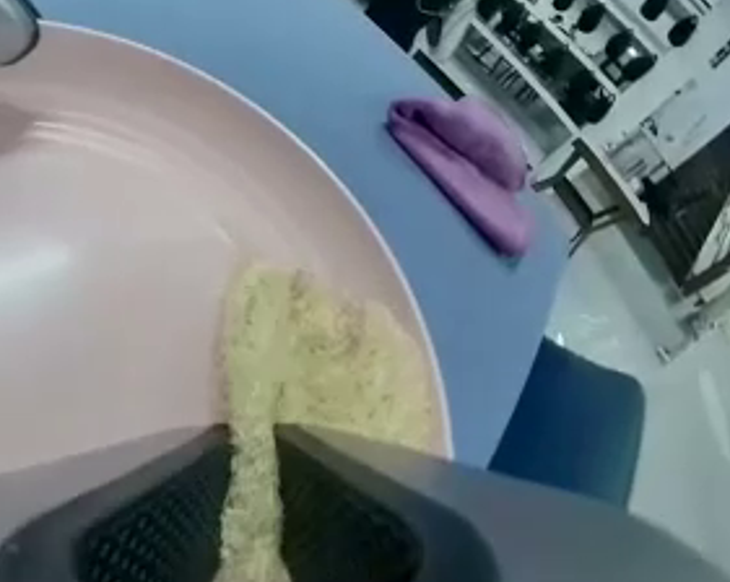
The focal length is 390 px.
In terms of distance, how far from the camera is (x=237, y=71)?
0.209 metres

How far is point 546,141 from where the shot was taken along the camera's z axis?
305.5 centimetres

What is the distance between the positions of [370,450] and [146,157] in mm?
128

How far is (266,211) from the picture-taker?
0.147 meters

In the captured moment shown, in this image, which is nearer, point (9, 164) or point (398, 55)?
point (9, 164)

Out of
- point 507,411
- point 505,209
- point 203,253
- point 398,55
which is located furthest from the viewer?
point 398,55

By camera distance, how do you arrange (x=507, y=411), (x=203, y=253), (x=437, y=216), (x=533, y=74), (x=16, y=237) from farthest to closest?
(x=533, y=74)
(x=437, y=216)
(x=507, y=411)
(x=203, y=253)
(x=16, y=237)

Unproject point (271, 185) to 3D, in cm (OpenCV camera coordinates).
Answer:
(-3.6, -4.1, 14.7)

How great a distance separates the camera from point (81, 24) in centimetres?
14.6

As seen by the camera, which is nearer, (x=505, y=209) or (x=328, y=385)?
(x=328, y=385)

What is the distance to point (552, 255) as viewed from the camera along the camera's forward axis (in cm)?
36.4

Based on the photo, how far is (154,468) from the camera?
0.074m

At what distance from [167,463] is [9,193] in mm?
104

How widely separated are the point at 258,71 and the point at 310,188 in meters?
0.135

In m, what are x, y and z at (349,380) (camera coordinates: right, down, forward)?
(-0.004, 0.029, 0.130)

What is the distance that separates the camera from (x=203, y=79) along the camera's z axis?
0.423 ft

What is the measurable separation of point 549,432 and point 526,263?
0.419ft

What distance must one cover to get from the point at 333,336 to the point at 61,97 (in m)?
0.137

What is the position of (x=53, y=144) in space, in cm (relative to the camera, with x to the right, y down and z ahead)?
(-11.3, -5.3, 10.7)

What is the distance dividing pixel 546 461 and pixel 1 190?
11.91 inches

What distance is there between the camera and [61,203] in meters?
0.105

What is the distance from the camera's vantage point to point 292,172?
0.146m

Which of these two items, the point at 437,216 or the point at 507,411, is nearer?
the point at 507,411
